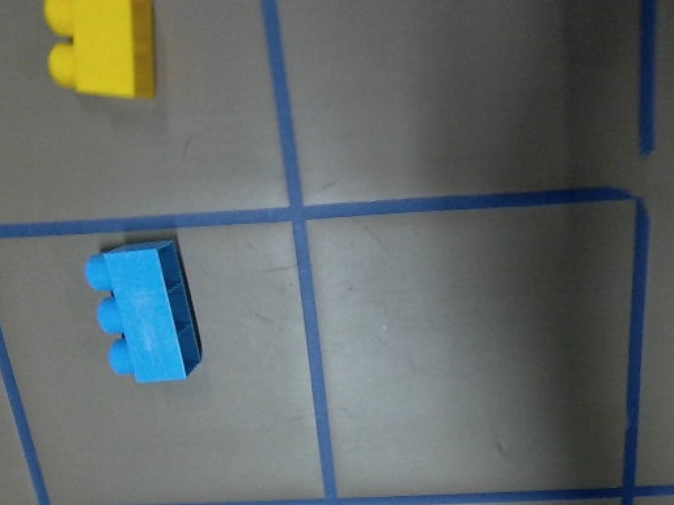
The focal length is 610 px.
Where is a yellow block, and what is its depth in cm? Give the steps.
Pixel: (107, 58)
Edge pixels: (53, 49), (152, 49)
Size in the image = 152 − 53 = 99 px
Real size ≈ 6.0 cm
Distance = focal length × real size / size in the image = 610 × 6.0 / 99 = 37.0 cm
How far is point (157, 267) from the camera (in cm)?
40.8
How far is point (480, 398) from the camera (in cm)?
46.8
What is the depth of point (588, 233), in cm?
42.7
